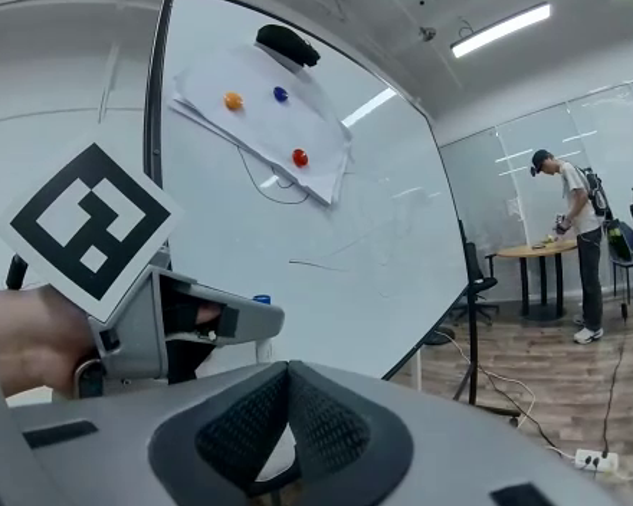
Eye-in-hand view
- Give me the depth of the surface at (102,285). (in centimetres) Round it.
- about 6cm
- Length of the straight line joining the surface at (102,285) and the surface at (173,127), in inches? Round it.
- about 10in
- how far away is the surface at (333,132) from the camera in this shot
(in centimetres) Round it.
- about 41cm
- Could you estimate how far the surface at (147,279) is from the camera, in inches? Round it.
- about 3in
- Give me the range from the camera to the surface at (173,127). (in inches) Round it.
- about 8in
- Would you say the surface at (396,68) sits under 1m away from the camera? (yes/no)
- no
